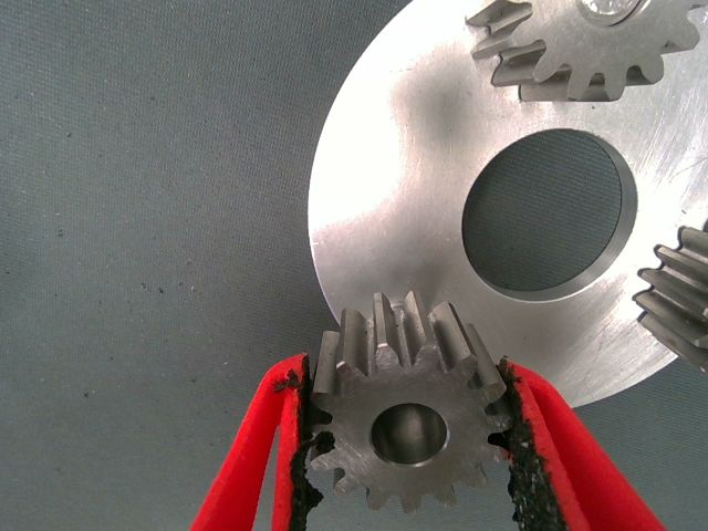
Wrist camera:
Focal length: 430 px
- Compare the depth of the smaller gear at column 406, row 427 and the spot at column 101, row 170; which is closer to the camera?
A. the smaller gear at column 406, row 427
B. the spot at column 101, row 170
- A.
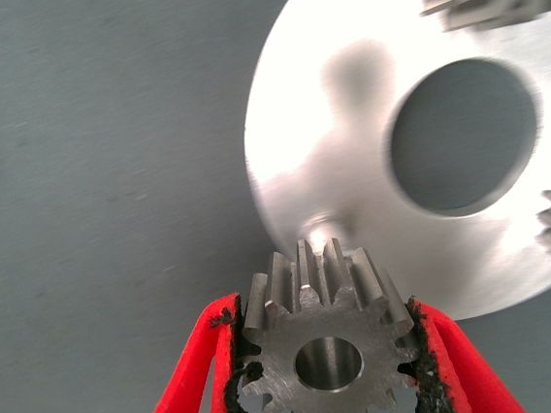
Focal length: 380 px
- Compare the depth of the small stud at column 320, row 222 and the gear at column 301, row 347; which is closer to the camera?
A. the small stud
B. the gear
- B.
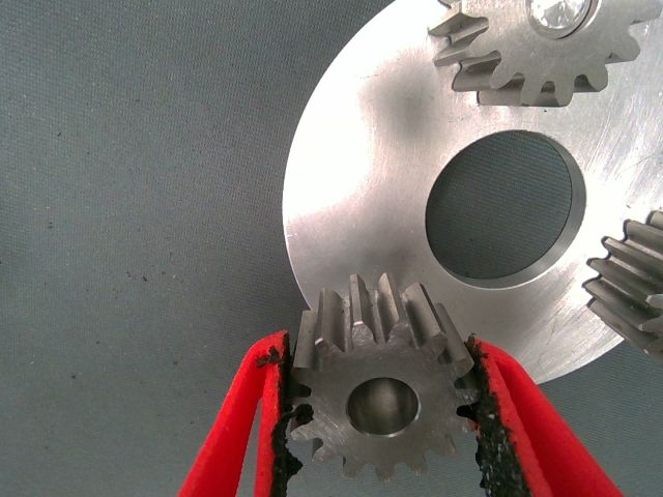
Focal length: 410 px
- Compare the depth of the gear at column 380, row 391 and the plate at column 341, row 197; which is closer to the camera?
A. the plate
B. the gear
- B.
